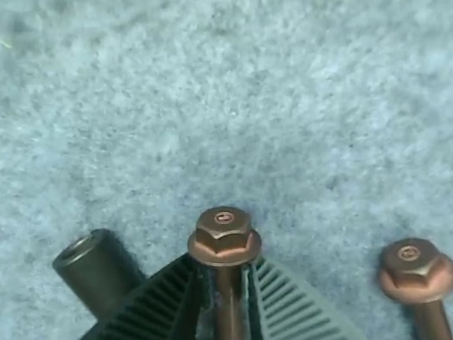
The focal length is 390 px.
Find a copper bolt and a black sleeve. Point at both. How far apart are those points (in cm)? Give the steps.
Copper bolt: at (225, 238), depth ≈ 10.2 cm
Black sleeve: at (96, 267), depth ≈ 10.8 cm
Gap across the image ≈ 3.7 cm
Depth gap = 10.8 - 10.2 = 0.6 cm
Straight-line distance = sqrt(gap across the image^2 + depth gap^2) = sqrt(3.7^2 + 0.6^2) = 3.7 cm
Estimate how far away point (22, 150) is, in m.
0.11
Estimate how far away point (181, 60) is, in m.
0.10
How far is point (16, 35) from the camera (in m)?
0.10
